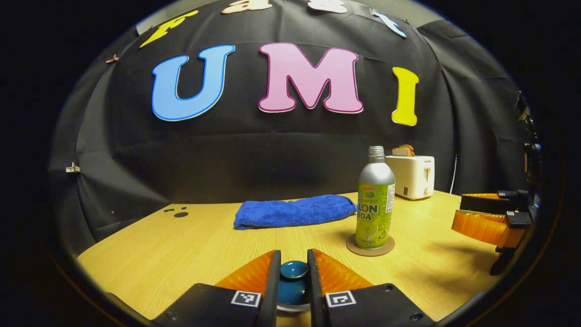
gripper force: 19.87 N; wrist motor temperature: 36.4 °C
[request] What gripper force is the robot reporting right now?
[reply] 19.87 N
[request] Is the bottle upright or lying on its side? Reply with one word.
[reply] Upright
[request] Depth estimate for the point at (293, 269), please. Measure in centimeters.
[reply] 10.9 centimetres
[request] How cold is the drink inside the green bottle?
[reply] I can't tell its temperature from a photo.
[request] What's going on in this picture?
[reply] A gripper with orange fingers is over a wooden table that holds a blue cloth, a green and silver bottle on a coaster and a white toaster, with big colourful letters on a black curtain behind.
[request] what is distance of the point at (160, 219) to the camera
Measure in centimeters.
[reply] 41.4 centimetres
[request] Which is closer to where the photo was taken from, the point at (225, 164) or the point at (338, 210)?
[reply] the point at (338, 210)
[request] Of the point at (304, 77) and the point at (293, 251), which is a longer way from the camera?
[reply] the point at (304, 77)
